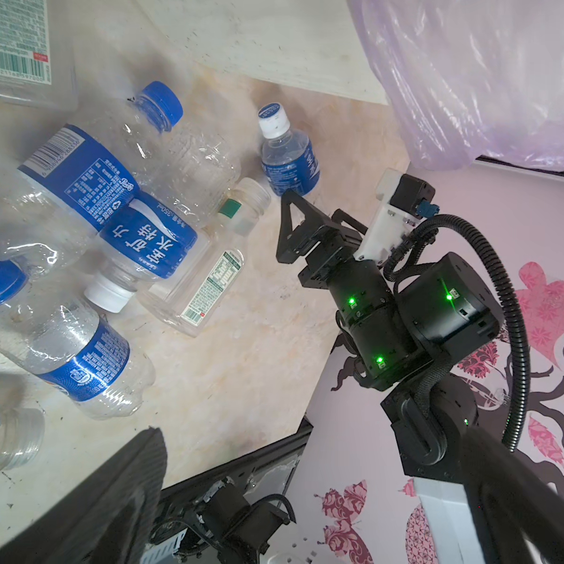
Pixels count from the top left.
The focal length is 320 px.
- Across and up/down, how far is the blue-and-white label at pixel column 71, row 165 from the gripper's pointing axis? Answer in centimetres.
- 14.8 cm left / 5.3 cm up
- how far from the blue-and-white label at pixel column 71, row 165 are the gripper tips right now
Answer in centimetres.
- 21.3 cm
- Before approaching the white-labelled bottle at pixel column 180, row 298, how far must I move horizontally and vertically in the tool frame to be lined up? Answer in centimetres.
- 11.8 cm left / 6.8 cm down
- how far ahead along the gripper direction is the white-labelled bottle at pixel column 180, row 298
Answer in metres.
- 0.192 m
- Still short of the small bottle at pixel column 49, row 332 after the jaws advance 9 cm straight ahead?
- yes
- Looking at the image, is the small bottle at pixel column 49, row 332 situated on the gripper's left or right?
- left
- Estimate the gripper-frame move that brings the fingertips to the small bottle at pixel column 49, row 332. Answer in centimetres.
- 18.1 cm left / 4.9 cm down / 12.0 cm forward
